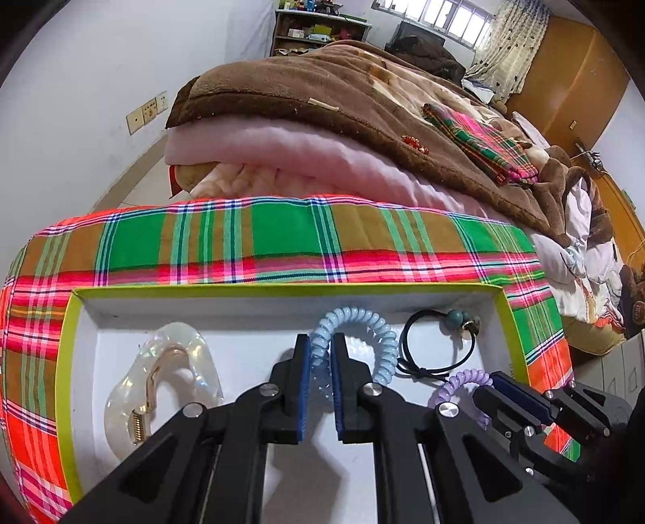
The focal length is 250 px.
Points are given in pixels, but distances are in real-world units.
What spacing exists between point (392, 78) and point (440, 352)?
0.715 metres

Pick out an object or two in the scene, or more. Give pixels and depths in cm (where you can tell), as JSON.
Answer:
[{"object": "pale blue coil hair tie", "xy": [381, 335]}, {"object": "bright plaid cloth", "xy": [282, 242], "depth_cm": 15.9}, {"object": "teal bead", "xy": [453, 319], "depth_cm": 15.1}, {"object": "shallow white box", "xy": [77, 351]}]

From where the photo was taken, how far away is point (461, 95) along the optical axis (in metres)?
1.020

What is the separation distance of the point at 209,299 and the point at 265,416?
0.065 metres

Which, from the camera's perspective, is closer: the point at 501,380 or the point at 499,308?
the point at 501,380

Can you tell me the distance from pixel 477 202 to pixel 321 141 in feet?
0.859

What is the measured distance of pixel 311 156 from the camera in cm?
27.1

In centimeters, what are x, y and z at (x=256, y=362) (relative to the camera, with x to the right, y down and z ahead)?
(-3.2, 4.4, 12.3)

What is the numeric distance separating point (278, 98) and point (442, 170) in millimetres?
251

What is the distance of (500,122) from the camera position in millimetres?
705

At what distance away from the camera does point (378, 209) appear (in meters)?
0.192

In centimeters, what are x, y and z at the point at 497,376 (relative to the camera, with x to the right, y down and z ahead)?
(11.7, 6.4, 12.2)

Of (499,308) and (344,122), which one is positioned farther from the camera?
(344,122)

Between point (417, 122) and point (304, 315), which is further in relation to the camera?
point (417, 122)

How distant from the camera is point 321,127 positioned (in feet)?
0.865

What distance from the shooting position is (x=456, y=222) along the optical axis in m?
0.216

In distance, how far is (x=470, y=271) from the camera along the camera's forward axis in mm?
189

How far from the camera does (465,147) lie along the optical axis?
43.0 centimetres
